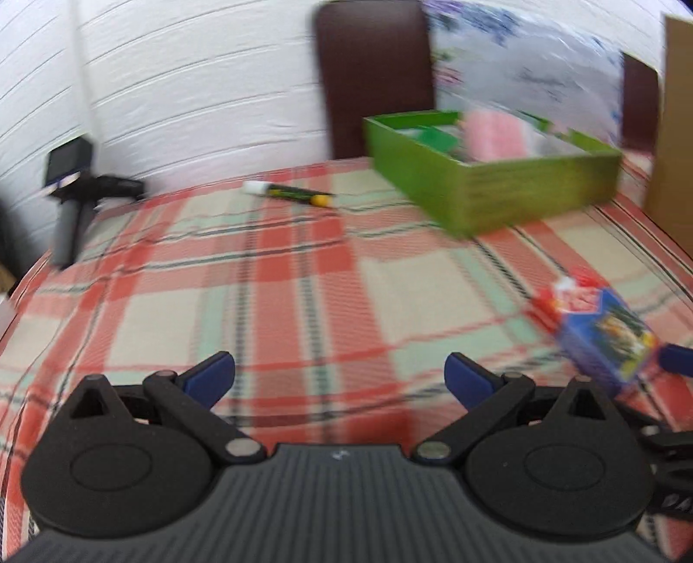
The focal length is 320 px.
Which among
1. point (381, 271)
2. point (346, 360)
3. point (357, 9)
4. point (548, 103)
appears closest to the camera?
point (346, 360)

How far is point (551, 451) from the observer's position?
0.164ft

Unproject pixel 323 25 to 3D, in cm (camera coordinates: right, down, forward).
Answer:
(-2.0, -34.8, 34.2)

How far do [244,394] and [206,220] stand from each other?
0.767 ft

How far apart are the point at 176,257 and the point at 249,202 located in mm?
117

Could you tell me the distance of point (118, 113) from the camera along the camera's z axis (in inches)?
14.62

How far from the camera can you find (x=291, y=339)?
197 mm

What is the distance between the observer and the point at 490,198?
0.776 feet

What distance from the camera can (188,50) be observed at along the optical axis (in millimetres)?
341

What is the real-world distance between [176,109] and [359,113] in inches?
10.88

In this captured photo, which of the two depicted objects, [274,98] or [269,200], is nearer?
[269,200]

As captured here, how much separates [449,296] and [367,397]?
92 mm

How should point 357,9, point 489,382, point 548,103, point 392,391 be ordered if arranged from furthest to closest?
1. point 548,103
2. point 357,9
3. point 392,391
4. point 489,382

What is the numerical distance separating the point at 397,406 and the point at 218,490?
12.2cm

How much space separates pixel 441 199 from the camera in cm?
25.8

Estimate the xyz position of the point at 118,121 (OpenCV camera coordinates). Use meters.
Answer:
(-0.348, -0.250, 0.380)

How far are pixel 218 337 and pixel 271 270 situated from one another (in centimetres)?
7.3

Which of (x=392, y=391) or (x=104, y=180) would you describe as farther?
(x=104, y=180)

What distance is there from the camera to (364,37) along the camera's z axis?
354 mm

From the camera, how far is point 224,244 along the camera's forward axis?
294 mm

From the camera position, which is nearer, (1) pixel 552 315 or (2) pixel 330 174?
(1) pixel 552 315

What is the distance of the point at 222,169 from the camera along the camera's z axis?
1.523ft

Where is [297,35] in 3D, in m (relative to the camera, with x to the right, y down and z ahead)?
(-0.057, -0.343, 0.356)
